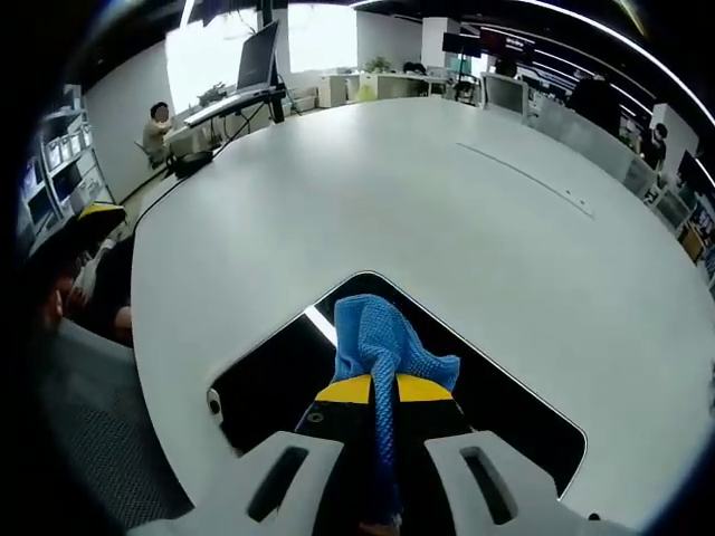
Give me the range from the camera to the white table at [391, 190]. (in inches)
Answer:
Its depth is about 10.5in.
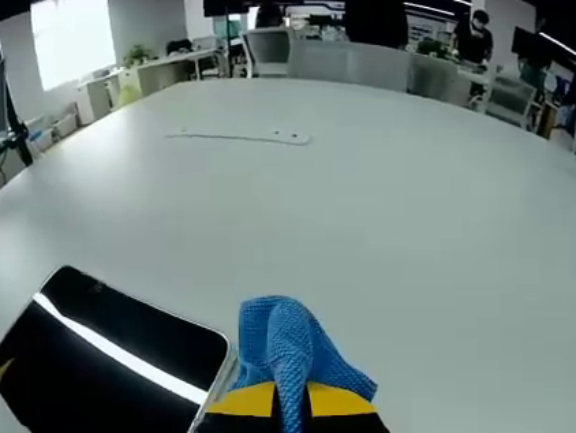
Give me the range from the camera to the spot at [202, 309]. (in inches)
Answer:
Its depth is about 8.3in.
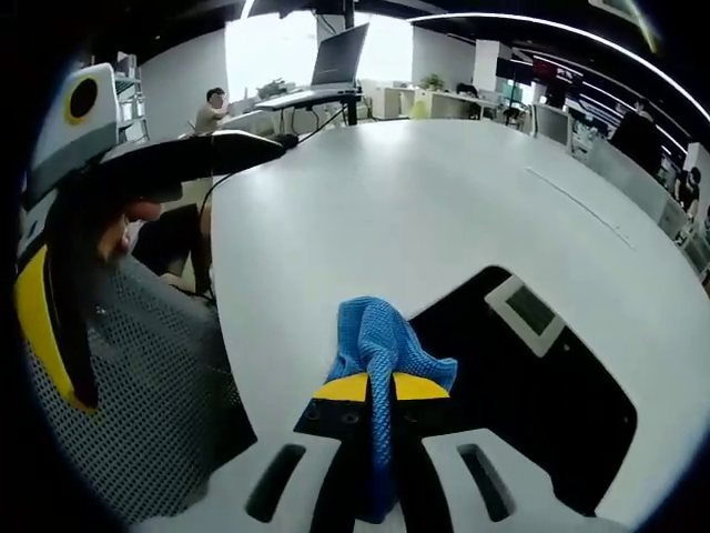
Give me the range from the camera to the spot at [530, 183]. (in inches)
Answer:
Its depth is about 13.4in.
